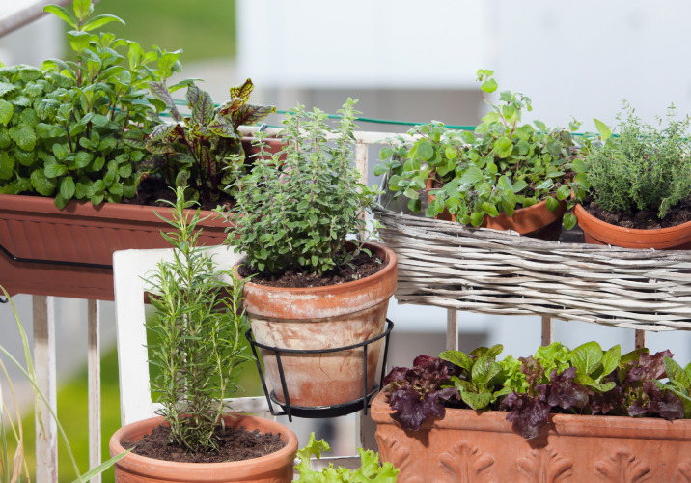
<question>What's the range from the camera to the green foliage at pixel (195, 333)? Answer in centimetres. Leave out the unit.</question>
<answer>118.2</answer>
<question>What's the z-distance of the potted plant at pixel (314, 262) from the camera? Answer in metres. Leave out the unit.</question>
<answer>1.222</answer>
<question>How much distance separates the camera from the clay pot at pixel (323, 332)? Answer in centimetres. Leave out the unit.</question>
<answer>121.3</answer>
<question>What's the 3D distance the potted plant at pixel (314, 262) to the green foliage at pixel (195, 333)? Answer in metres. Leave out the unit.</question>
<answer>0.153</answer>
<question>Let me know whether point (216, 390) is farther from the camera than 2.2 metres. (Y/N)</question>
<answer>N</answer>
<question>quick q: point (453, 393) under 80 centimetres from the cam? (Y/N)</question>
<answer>N</answer>
